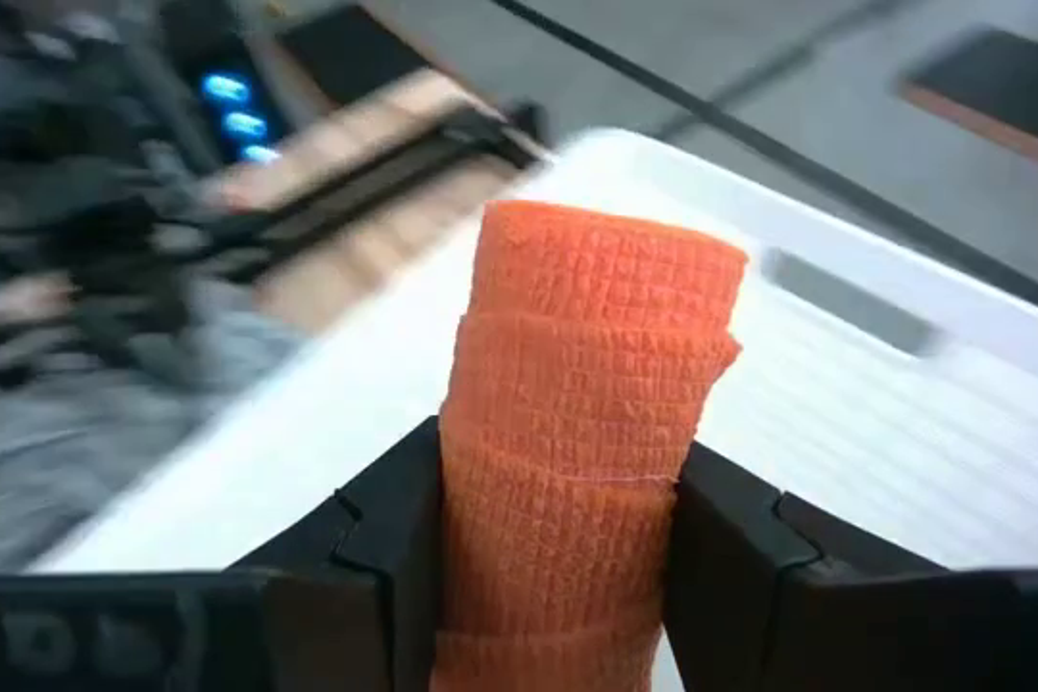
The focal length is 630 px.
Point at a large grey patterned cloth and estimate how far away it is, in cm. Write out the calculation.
Pixel: (8, 462)
Edges: (46, 356), (109, 498)
Size in the image = √((109 - 46)² + (498 - 356)²) = 155 px
Physical size ≈ 9.9 cm
Distance = focal length · physical size / size in the image = 630 · 9.9 / 155 = 40.2 cm
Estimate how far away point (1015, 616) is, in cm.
3.8
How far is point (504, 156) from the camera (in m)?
0.68
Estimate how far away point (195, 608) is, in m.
0.03
